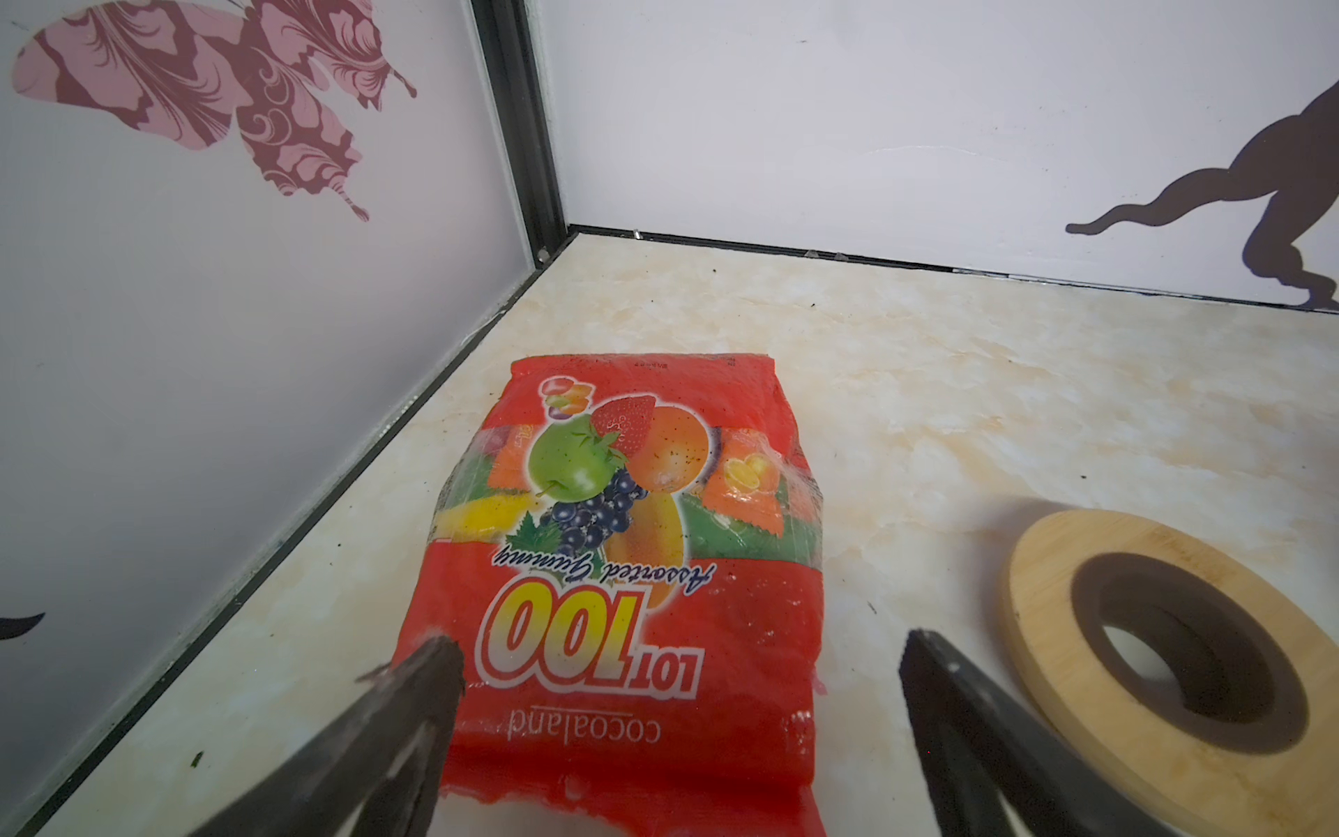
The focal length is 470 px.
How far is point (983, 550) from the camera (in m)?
0.211
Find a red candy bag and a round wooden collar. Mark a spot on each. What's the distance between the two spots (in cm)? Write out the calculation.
Red candy bag: pixel (621, 579), depth ≈ 15.7 cm
Round wooden collar: pixel (1229, 759), depth ≈ 13.6 cm
Offset in the image plane ≈ 18.4 cm
Depth offset = 15.7 − 13.6 = 2.1 cm
Straight-line distance = √(offset in the image plane² + depth offset²) = √(18.4² + 2.1²) = 18.5 cm
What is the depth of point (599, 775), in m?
0.126
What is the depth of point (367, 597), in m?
0.201
